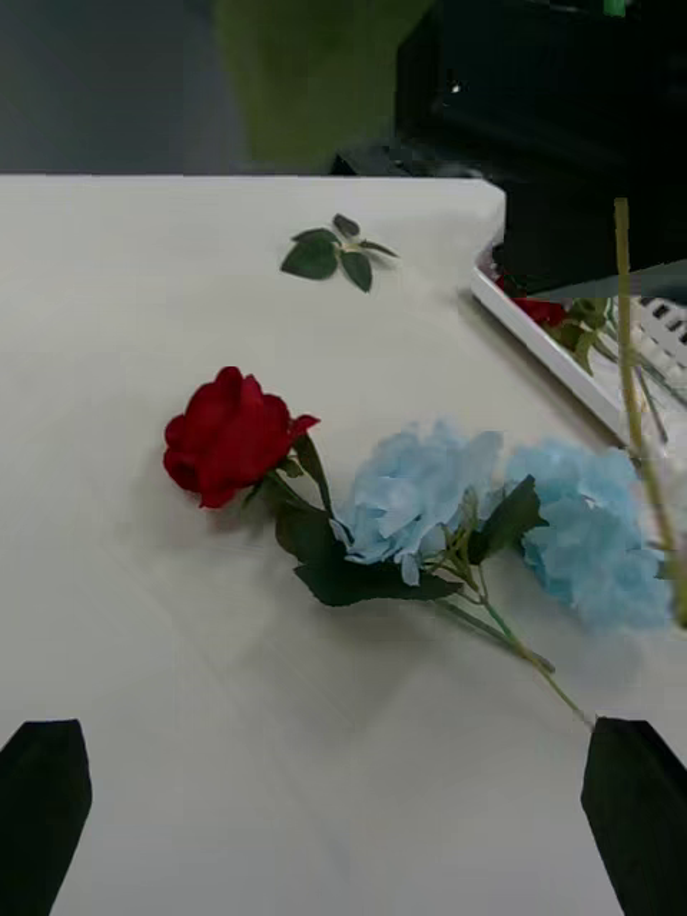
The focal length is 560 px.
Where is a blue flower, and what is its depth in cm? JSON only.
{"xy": [404, 497], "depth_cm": 30.7}
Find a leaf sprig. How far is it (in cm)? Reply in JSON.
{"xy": [311, 252], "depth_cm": 56.3}
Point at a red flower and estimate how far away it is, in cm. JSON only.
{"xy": [228, 434], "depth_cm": 31.3}
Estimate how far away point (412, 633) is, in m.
0.367
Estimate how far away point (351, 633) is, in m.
0.346
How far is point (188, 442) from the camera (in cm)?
31.7
